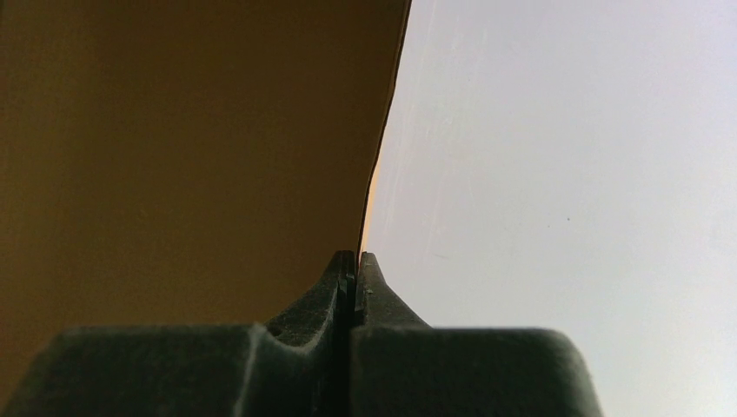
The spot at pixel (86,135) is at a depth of 19.8 cm.
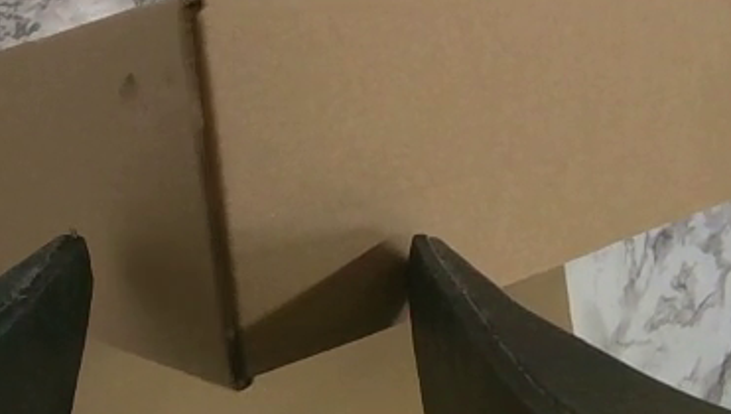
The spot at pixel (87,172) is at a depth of 15.7 cm.
